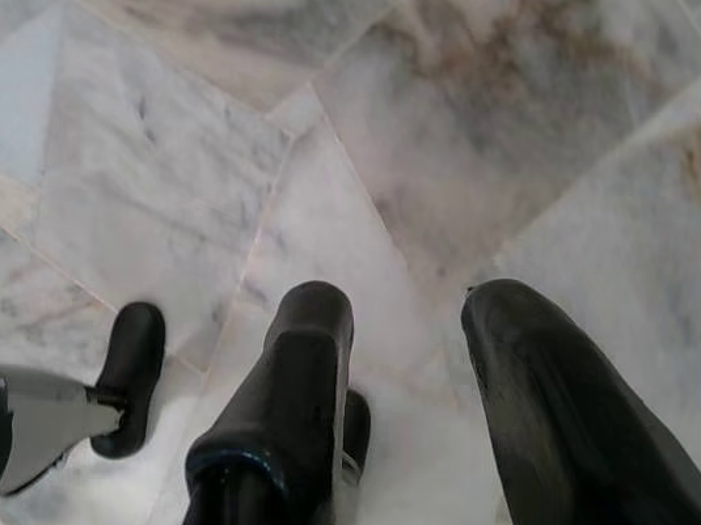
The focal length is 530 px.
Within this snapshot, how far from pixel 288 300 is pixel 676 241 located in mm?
648

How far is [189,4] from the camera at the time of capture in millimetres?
672

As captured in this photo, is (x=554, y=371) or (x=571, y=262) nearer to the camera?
(x=554, y=371)

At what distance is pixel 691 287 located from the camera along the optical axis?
2.025ft

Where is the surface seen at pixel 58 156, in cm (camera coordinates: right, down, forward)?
(-38.8, -14.1, 67.8)

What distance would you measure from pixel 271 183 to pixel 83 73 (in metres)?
0.302

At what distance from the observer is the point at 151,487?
2.118ft

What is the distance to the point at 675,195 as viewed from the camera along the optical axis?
0.622 meters

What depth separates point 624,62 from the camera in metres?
0.632

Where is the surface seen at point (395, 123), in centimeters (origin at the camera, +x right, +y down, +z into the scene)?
(5.3, -16.9, 64.4)

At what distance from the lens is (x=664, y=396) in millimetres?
615

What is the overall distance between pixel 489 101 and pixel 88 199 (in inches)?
20.49

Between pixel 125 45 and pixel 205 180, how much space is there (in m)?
0.216

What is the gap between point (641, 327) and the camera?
2.031 ft

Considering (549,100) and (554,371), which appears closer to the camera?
(554,371)

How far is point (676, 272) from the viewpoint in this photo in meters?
0.619

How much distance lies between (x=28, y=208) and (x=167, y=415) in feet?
1.084

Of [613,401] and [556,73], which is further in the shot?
[556,73]

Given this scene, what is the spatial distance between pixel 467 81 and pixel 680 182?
27.0cm

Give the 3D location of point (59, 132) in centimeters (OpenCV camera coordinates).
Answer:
(-38.7, -17.2, 67.9)

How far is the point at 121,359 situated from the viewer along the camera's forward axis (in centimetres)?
61.2
